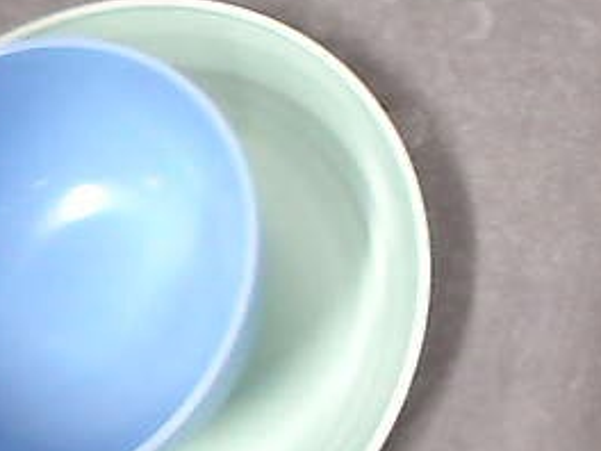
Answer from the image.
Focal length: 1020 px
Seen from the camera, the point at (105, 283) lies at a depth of 34 cm.
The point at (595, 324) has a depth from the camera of 30 cm.
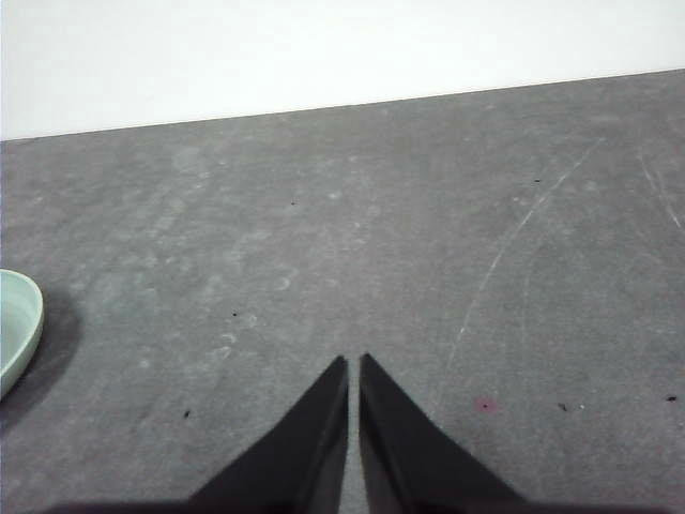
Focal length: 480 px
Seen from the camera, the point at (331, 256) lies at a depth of 38 cm.
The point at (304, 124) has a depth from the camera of 65 cm.
